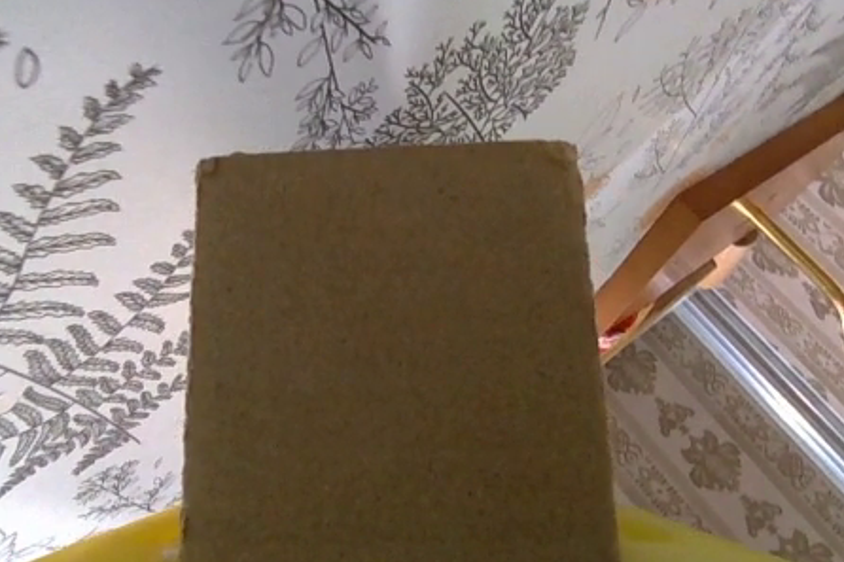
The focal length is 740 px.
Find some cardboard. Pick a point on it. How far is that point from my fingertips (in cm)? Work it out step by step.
Where the fingertips would meet: at (406, 533), depth ≈ 9.4 cm
Cardboard: at (400, 532), depth ≈ 6.7 cm
Forward = object depth - fingertip depth = 6.7 - 9.4 = -2.7 cm
Right of the fingertips ≈ -0.1 cm
Down from the fingertips ≈ -1.0 cm
Straight-line distance = sqrt(forward^2 + right^2 + down^2) = sqrt((-2.7)^2 + (-0.1)^2 + (-1.0)^2) = 2.9 cm
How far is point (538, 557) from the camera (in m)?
0.066
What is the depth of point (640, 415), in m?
0.846
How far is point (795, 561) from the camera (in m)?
0.774
